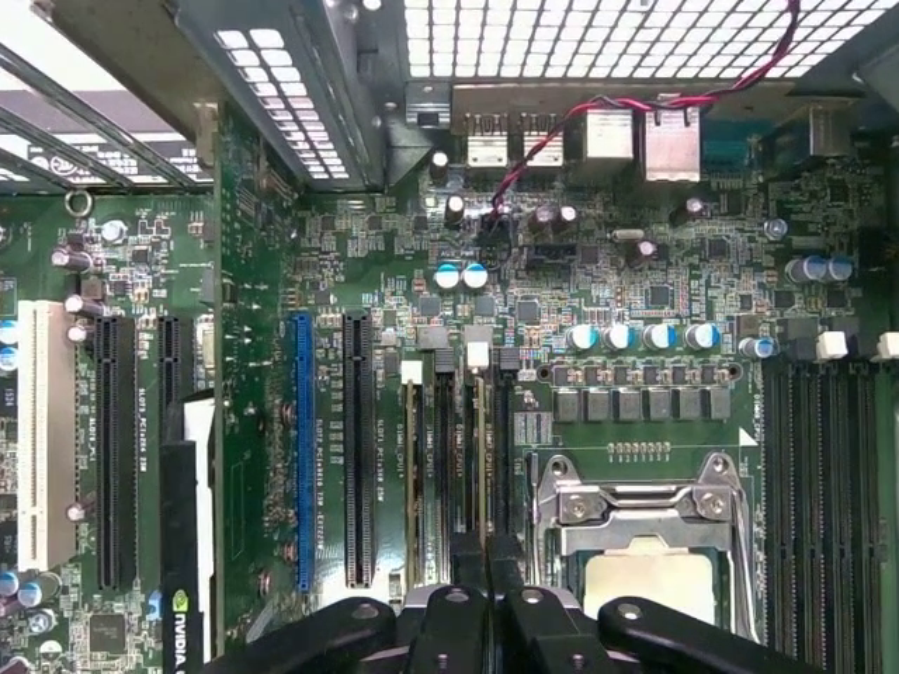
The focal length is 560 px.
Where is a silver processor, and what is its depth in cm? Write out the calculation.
Position in the image: (639, 576)
Edges: (585, 574), (712, 582)
Span in pixels = sqrt((712 - 585)^2 + (582 - 574)^2) = 127 px
Actual span ≈ 4.3 cm
Distance from the camera = focal length * actual span / span in pixels = 560 * 4.3 / 127 = 19.0 cm
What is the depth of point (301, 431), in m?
0.180
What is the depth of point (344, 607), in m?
0.094
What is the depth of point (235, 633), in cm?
12.4
